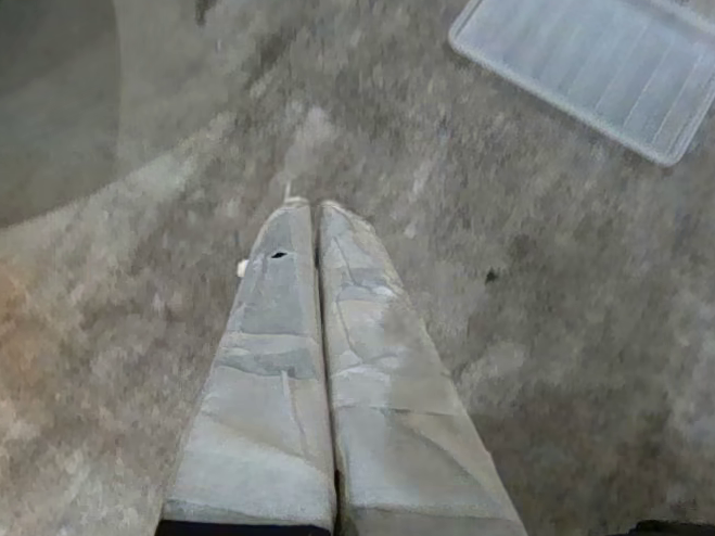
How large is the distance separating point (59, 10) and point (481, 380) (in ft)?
1.944

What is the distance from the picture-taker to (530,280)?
717mm

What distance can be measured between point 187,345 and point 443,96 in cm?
37.5

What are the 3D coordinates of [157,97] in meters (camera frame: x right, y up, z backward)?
(-0.212, 0.181, -0.717)

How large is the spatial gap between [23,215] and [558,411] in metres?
0.549

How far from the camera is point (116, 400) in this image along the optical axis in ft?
2.043

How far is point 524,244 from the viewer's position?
72.7 cm

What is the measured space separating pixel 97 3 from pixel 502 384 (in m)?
0.585

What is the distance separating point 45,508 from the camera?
1.927 feet

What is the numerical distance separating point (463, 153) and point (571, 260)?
0.150 metres

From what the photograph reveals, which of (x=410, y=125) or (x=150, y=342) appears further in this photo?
(x=410, y=125)

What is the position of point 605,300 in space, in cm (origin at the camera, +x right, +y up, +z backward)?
(23.5, -3.1, -72.2)

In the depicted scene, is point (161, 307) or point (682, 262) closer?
point (161, 307)

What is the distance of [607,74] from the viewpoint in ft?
2.608

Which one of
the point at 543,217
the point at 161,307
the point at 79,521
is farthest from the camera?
the point at 543,217

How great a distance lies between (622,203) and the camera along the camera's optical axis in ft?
2.476

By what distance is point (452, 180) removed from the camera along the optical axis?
2.415ft

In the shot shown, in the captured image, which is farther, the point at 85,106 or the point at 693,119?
the point at 693,119

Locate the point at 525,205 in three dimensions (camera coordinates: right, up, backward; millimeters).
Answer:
(165, 62, -739)

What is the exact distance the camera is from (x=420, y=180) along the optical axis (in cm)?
73.1

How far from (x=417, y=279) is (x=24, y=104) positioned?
446mm

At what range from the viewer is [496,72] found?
2.550 ft

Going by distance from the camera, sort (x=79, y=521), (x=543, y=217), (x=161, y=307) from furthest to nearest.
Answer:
(x=543, y=217) > (x=161, y=307) > (x=79, y=521)
